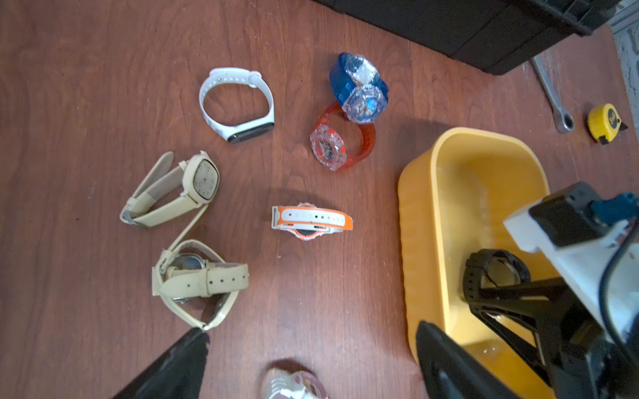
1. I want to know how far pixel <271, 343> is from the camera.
About 19.5 cm.
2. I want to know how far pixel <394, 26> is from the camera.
About 28.0 cm.
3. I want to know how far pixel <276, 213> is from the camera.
About 19.1 cm.
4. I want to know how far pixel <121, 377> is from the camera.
About 16.1 cm.
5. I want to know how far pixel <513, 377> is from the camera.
About 21.0 cm.
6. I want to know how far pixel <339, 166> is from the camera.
About 22.1 cm.
